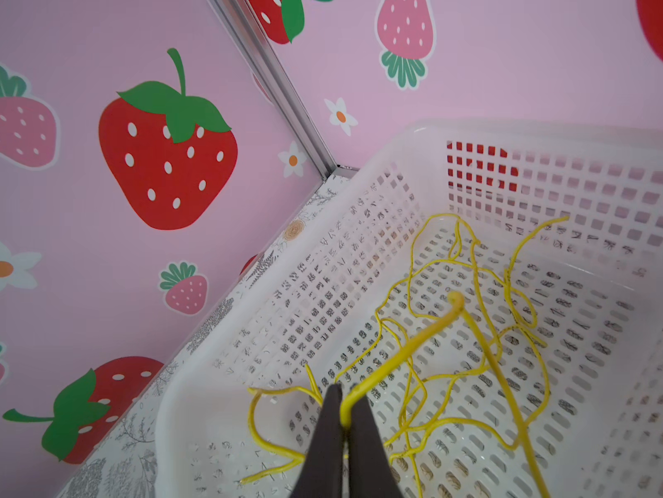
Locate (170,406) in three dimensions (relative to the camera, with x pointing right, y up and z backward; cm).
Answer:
(-12.5, -11.4, -22.7)

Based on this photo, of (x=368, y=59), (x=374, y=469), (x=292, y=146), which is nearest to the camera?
(x=374, y=469)

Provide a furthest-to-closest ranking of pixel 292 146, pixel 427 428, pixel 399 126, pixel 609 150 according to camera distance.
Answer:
1. pixel 292 146
2. pixel 399 126
3. pixel 427 428
4. pixel 609 150

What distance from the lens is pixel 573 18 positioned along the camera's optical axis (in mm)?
177

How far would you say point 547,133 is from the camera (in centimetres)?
19.4

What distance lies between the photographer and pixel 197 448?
0.693ft

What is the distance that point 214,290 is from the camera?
51.0cm

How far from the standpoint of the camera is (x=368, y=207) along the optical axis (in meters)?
0.281

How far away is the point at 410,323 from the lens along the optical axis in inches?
10.64

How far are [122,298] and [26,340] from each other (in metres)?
0.102

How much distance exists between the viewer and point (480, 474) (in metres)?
0.187

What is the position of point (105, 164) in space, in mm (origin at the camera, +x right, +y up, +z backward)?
(-285, 100, -367)

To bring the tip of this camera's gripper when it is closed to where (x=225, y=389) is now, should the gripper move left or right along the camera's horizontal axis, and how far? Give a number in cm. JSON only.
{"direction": "left", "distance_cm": 9.7}

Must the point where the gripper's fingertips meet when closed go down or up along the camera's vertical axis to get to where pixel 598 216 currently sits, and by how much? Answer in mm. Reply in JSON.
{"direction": "up", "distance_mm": 71}

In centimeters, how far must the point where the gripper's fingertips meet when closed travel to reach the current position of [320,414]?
1.8

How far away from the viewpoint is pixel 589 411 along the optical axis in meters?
0.176

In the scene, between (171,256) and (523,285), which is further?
(171,256)

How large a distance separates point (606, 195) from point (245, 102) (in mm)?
461

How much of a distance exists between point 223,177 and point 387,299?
32.8 centimetres

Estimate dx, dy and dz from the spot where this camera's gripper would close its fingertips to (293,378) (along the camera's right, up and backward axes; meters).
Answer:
(-0.041, -0.073, -0.189)

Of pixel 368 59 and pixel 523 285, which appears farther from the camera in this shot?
pixel 368 59

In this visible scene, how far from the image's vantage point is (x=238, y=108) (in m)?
0.444

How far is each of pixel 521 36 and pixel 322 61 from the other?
245 millimetres

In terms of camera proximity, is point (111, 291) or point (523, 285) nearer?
point (523, 285)

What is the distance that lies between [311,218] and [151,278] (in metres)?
0.256

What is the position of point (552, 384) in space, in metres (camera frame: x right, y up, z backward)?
(0.159, -0.091, -0.193)

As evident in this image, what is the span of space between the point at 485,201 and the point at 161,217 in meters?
0.429
